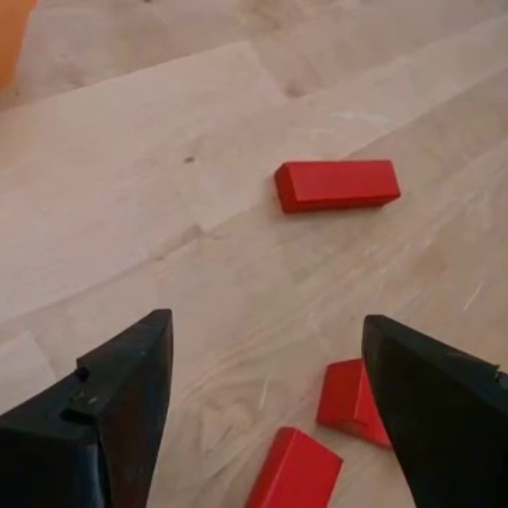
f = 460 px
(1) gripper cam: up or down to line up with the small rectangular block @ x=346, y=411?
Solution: down
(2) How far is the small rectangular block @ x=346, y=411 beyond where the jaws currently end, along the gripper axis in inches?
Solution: 3.1 inches
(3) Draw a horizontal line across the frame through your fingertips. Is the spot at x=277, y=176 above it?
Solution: yes
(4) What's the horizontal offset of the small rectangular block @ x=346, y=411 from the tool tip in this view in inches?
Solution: right: 1.7 inches
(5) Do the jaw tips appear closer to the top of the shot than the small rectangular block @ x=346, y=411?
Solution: yes
